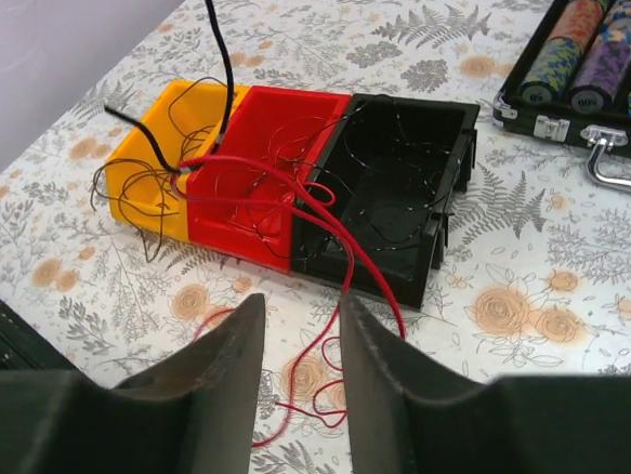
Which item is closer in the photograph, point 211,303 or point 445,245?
point 445,245

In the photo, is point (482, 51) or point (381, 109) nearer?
point (381, 109)

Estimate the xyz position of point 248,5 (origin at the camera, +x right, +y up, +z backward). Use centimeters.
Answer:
(-11.8, 40.4, -74.7)

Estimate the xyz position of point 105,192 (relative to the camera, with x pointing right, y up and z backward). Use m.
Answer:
(-0.279, 0.060, -0.557)

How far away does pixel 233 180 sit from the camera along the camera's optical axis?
1.500 feet

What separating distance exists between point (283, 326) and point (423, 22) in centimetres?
46.3

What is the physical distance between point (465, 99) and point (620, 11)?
0.537 feet

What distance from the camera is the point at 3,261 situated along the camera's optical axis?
536 mm

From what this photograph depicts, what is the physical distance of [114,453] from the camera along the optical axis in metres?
0.037

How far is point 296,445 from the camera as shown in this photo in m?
0.326

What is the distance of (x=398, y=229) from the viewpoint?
40.8cm

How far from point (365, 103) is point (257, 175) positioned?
15.0 centimetres

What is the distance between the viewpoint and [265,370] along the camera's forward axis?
0.367m

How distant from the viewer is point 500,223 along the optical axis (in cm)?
39.0

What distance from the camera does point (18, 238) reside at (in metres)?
0.554

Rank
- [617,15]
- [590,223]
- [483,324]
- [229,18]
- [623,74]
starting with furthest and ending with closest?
[229,18] → [617,15] → [623,74] → [590,223] → [483,324]

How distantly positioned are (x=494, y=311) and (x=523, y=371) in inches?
2.03
